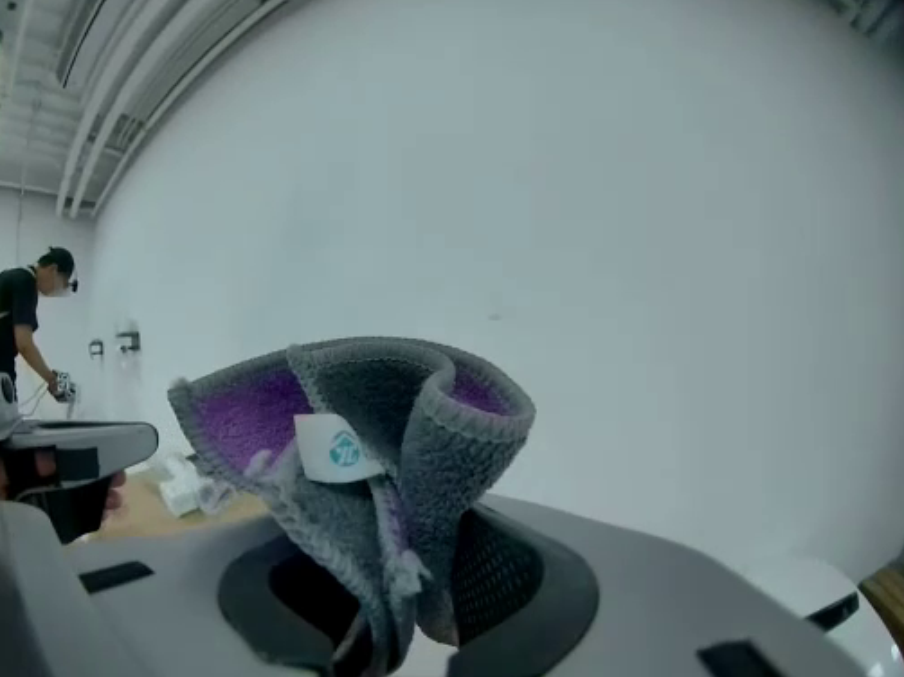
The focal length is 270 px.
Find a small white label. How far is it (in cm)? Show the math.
Position in the image: (332, 447)
Endpoints: (336, 414), (343, 482)
Apparent size = sqrt((343 - 336)^2 + (482 - 414)^2) = 68 px
Actual size ≈ 1.9 cm
Distance from the camera = focal length * actual size / apparent size = 270 * 1.9 / 68 = 7.5 cm
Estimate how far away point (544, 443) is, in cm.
43.4
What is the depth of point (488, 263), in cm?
45.9
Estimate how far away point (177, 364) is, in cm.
82.4
